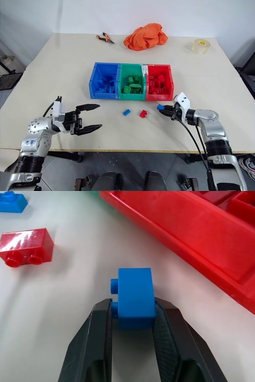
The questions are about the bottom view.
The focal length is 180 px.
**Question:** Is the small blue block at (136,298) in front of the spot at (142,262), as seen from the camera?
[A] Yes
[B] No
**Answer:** [A]

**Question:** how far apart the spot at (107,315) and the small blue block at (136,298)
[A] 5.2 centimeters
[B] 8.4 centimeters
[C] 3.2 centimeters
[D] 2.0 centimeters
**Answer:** [D]

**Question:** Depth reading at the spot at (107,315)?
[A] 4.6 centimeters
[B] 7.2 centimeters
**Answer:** [B]

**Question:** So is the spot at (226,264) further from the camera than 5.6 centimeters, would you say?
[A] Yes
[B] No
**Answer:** [A]

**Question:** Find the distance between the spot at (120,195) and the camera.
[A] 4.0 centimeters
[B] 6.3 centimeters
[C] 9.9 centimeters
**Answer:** [C]

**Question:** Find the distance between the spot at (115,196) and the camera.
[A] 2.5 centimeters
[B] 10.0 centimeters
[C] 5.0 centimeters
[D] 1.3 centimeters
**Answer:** [B]

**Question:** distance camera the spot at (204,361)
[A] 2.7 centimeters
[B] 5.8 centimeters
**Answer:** [B]

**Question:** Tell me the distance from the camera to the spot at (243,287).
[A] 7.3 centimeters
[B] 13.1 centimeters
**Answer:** [A]

